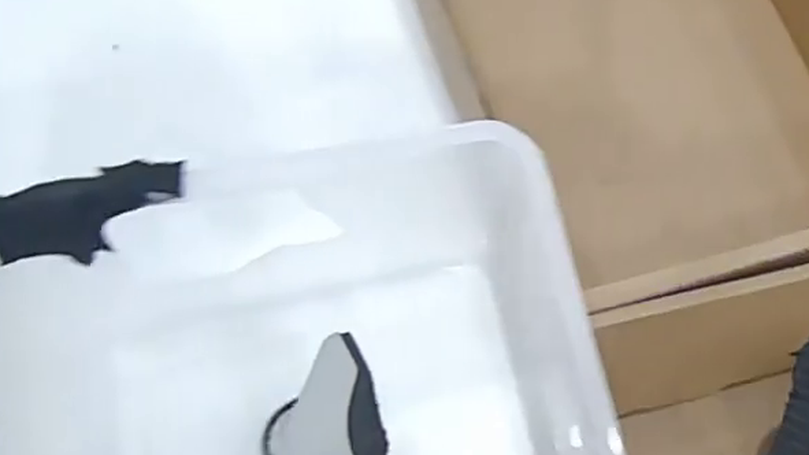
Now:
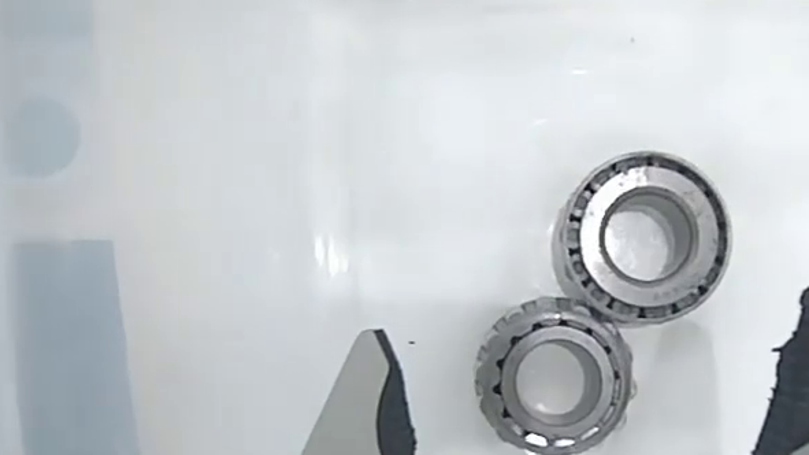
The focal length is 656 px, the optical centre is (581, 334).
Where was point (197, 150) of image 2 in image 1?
[50, 436]
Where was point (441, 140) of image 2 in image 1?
[190, 408]
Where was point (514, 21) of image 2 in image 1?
[227, 337]
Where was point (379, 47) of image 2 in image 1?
[153, 364]
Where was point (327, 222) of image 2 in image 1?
out of view
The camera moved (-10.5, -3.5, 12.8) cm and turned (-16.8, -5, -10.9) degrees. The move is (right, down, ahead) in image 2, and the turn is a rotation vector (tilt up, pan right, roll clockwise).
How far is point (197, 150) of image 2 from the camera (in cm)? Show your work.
In image 1: (50, 436)
Lens distortion: too large to triangulate
Estimated depth ≈ 15.0 cm
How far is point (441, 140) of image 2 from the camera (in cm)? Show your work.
In image 1: (190, 408)
Lens distortion: small
Corrected for the turn = (190, 408) rotated by (16.8, 5, 10.9) degrees = (266, 147)
Disparity in x = 266 − 441 = -175 px
Pixels from centre = 266 − 581 = -315 px
Depth = (focal length × move right − pixels from centre × move ahead) / disparity = (656 × (-10.5) − (-315) × 12.8) / (-175) = (-6888 − (-4032)) / (-175) = -2856 / (-175) = 16.3 cm
